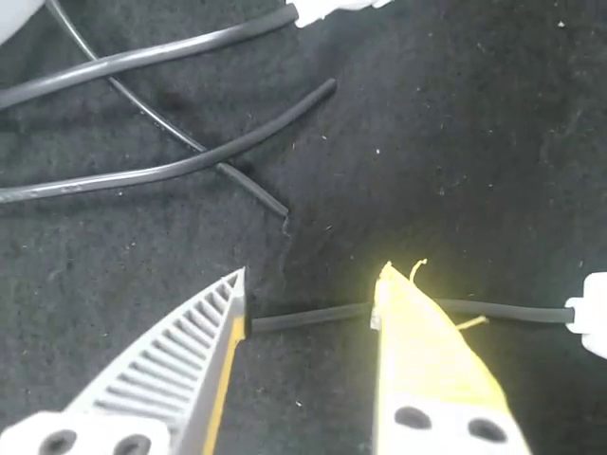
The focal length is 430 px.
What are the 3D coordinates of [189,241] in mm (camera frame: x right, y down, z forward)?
(-36, 7, 152)

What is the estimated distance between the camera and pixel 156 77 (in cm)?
15.3

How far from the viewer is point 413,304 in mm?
110

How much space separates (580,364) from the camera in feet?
0.50

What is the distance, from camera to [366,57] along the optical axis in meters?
0.15

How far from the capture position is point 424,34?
0.15 m

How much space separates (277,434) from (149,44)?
0.474 ft

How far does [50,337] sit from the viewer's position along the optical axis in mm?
152

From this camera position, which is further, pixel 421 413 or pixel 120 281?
pixel 120 281

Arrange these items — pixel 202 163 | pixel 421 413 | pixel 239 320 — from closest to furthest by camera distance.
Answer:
pixel 421 413
pixel 239 320
pixel 202 163

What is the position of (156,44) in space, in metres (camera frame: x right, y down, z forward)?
(-0.048, -0.063, 0.153)

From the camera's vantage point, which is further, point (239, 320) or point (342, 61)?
point (342, 61)

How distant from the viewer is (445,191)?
15.2 cm

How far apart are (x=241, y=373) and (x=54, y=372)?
6.6 cm

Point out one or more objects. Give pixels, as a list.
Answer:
- black cord (307, 317)

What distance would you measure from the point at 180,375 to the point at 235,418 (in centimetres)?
7.4

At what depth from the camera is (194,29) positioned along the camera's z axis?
0.502ft

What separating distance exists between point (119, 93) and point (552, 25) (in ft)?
0.51
